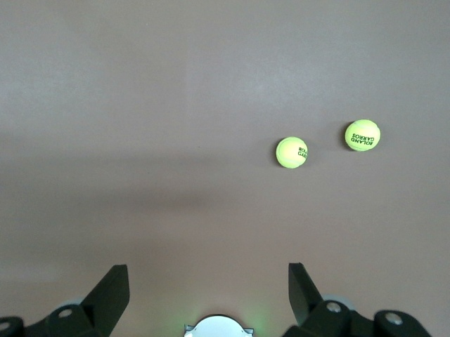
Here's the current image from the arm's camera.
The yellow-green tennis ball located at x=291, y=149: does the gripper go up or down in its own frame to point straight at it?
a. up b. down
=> a.
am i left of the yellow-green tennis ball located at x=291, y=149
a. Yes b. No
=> a.
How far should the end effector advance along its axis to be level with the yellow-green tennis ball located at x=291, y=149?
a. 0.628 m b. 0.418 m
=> b.
